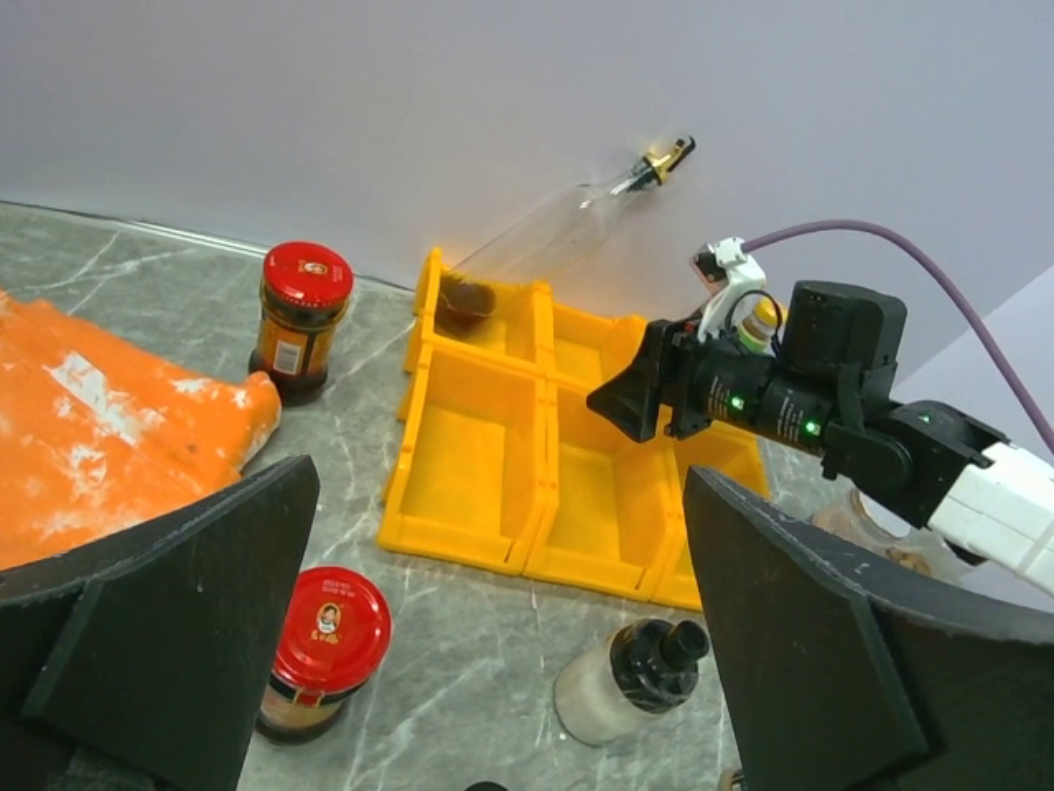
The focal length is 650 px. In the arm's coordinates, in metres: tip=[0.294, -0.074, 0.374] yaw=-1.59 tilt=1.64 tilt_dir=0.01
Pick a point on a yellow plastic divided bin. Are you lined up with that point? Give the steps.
Yellow plastic divided bin: pixel (470, 493)
Spot straight below the gripper: below the image
Gap right in the image ≈ 0.102 m
Gap up in the image ≈ 0.249 m
Image right, in the arm's axes = (cos(yaw), sin(yaw)) = (cos(-1.59), sin(-1.59)) = (-0.019, -1.000)
Image up, in the arm's axes = (-sin(yaw), cos(yaw)) = (1.000, -0.019)
Move = gap right × image right + gap up × image up = 0.102 × (-0.019, -1.000) + 0.249 × (1.000, -0.019) = (0.247, -0.107) m
Target = tip + move = (0.294, -0.074) + (0.247, -0.107) = (0.541, -0.181) m
Length of the move = √(0.247² + (-0.107)²) = 0.269 m
Lined up (within 0.02 m)? 0.269 ≥ 0.02, so no
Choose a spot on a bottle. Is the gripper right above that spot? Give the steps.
Bottle: pixel (616, 691)
Spot straight below the gripper: below the image
Gap right in the image ≈ 0.195 m
Gap up in the image ≈ 0.068 m
Image right, in the arm's axes = (cos(yaw), sin(yaw)) = (cos(-1.59), sin(-1.59)) = (-0.019, -1.000)
Image up, in the arm's axes = (-sin(yaw), cos(yaw)) = (1.000, -0.019)
Move = gap right × image right + gap up × image up = 0.195 × (-0.019, -1.000) + 0.068 × (1.000, -0.019) = (0.064, -0.196) m
Target = tip + move = (0.294, -0.074) + (0.064, -0.196) = (0.358, -0.270) m
Length of the move = √(0.064² + (-0.196)²) = 0.206 m
Lined up (within 0.02 m)? 0.206 ≥ 0.02, so no
